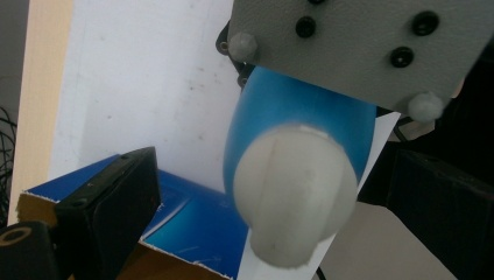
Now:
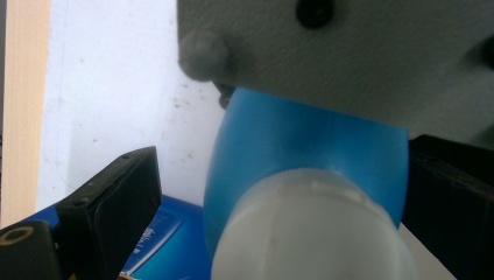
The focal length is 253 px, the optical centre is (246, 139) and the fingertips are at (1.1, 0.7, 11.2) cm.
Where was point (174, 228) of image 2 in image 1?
[182, 203]
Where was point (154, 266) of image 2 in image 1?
[165, 234]
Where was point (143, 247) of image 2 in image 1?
[155, 218]
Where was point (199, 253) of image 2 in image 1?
[206, 228]
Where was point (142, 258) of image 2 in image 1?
[154, 226]
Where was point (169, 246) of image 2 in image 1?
[178, 219]
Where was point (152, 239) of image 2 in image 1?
[162, 211]
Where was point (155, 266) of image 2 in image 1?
[166, 235]
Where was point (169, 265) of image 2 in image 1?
[179, 235]
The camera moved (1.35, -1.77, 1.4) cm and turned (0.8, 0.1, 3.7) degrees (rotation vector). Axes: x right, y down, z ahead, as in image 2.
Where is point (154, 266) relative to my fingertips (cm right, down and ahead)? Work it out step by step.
In image 1: (165, 234)
Lens distortion: small
Without the rotation = (165, 234) rotated by (-0.8, -0.1, -3.7) degrees = (171, 243)
Parallax in y = 243 - 266 = -23 px
Pixels from centre = 243 - 139 = 104 px
Depth = (focal length * move down - pixels from centre * move ahead) / parallax = (253 * (-1.77) - 104 * 1.4) / (-23) = (-447.81 - 145.6) / (-23) = -593.41 / (-23) = 25.8 cm
Right of the camera = (x - centre x) * depth / focal length = (154 - 246) * 25.8 / 253 = -9.4 cm
Down from the camera = (y - centre y) * depth / focal length = (266 - 139) * 25.8 / 253 = 13.0 cm
From the fingertips = (right, down, depth) - fingertips = (-9.4, 13.0, 25.8) - (1.1, 0.7, 11.2) = (-10.5, 12.3, 14.6) cm
Is that point where the fingertips would close? no
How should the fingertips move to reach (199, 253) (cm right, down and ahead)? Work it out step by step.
In image 1: (206, 228)
Lens distortion: small
Without the rotation = (206, 228) rotated by (-0.8, -0.1, -3.7) degrees = (211, 234)
Parallax in y = 234 - 253 = -19 px
Pixels from centre = 234 - 139 = 95 px
Depth = (focal length * move down - pixels from centre * move ahead) / parallax = (253 * (-1.77) - 95 * 1.4) / (-19) = (-447.81 - 133) / (-19) = -580.81 / (-19) = 30.6 cm
Right of the camera = (x - centre x) * depth / focal length = (199 - 246) * 30.6 / 253 = -5.7 cm
Down from the camera = (y - centre y) * depth / focal length = (253 - 139) * 30.6 / 253 = 13.8 cm
From the fingertips = (right, down, depth) - fingertips = (-5.7, 13.8, 30.6) - (1.1, 0.7, 11.2) = (-6.8, 13.1, 19.4) cm
Is that point where the fingertips would close? no
